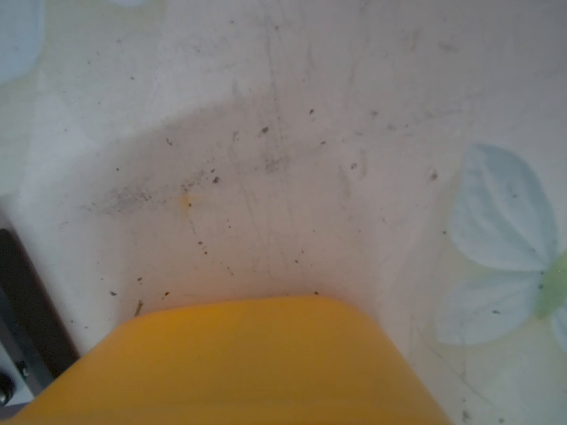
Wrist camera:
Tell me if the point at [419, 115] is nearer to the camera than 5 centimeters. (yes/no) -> No.
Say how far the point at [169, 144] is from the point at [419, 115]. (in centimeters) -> About 9.7 centimeters.
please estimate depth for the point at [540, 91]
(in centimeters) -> About 9.5 centimeters.
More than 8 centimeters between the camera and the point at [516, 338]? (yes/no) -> Yes.
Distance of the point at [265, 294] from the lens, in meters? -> About 0.109 meters.
